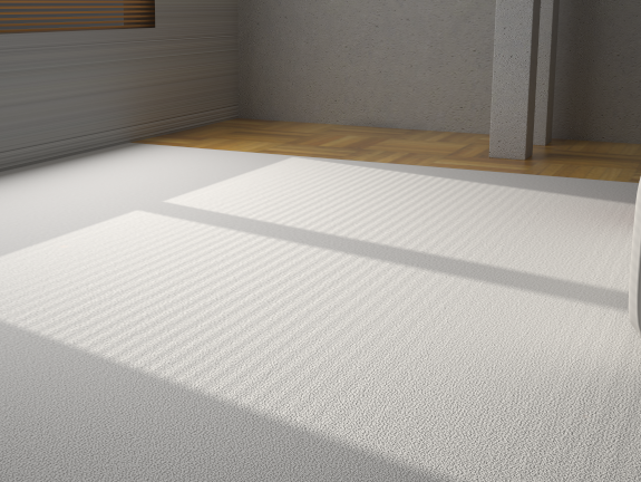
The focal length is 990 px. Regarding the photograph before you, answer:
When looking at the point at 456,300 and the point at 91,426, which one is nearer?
the point at 91,426

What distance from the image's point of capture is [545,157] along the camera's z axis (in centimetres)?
544

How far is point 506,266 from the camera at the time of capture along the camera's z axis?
3.23 metres

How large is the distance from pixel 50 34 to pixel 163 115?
1201mm

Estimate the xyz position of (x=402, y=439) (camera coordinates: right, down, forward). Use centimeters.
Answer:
(16, 39, 197)

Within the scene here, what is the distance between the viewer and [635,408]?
2127 millimetres

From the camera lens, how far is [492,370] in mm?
2326

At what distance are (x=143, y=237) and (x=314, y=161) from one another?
184cm

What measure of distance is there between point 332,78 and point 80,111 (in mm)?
1988

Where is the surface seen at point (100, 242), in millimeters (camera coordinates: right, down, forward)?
(-771, 5, 3454)

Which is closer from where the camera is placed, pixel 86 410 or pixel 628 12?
pixel 86 410

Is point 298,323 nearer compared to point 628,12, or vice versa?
point 298,323

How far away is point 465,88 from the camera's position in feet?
20.8

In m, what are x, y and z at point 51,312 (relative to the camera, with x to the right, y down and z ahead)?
(-0.73, 0.20, 2.69)

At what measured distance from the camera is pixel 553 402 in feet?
7.07

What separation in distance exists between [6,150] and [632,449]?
145 inches

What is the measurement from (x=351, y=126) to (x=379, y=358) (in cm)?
439

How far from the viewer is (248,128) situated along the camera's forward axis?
647cm

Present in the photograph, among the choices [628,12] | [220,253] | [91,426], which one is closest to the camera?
[91,426]

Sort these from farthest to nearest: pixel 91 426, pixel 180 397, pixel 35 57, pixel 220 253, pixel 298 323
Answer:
pixel 35 57 > pixel 220 253 > pixel 298 323 > pixel 180 397 > pixel 91 426

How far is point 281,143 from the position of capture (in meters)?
5.85

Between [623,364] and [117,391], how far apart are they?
1187 mm

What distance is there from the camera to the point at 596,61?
236 inches
